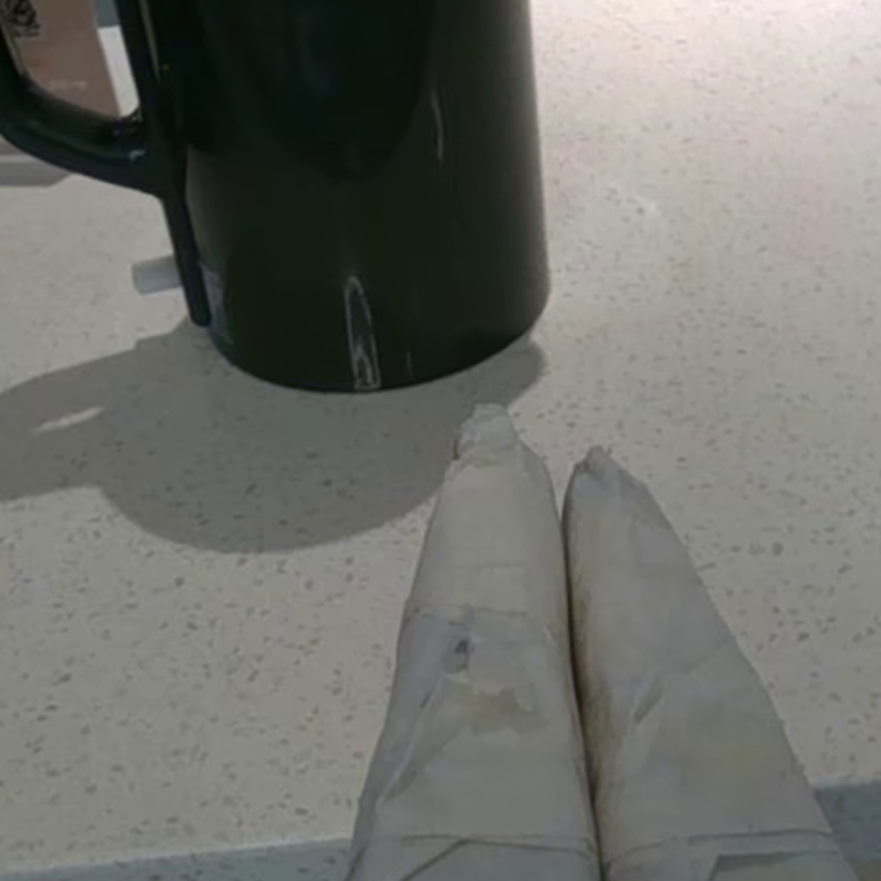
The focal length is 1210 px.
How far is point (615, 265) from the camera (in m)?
0.491
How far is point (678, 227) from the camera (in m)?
0.507
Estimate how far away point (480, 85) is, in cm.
39.1
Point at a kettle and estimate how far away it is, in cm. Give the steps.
Location: (353, 123)
Opposite edges: (12, 145), (540, 145)
Size in pixels = 540 - 12 = 528 px
Real size ≈ 18.1 cm
Depth = focal length * real size / size in pixels = 1210 * 18.1 / 528 = 41.5 cm
